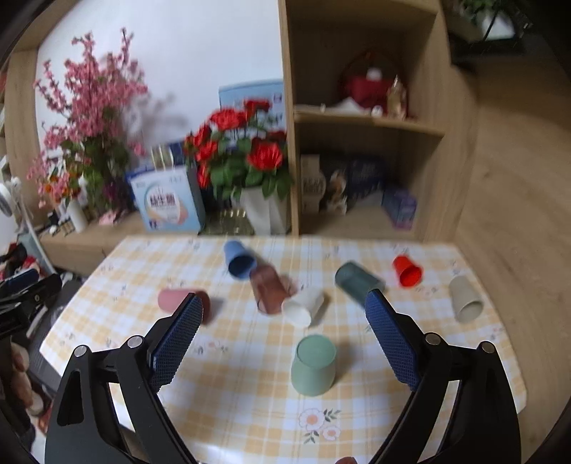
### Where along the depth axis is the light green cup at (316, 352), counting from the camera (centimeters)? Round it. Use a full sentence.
The range from the camera to the light green cup at (316, 352) is 25 cm.

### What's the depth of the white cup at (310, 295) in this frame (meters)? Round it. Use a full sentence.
The z-distance from the camera to the white cup at (310, 295) is 0.40 m.

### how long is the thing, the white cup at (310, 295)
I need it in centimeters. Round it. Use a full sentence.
From one end to the other, the white cup at (310, 295) is roughly 8 cm.

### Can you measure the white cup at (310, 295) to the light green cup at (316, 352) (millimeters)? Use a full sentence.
The white cup at (310, 295) and the light green cup at (316, 352) are 152 mm apart.

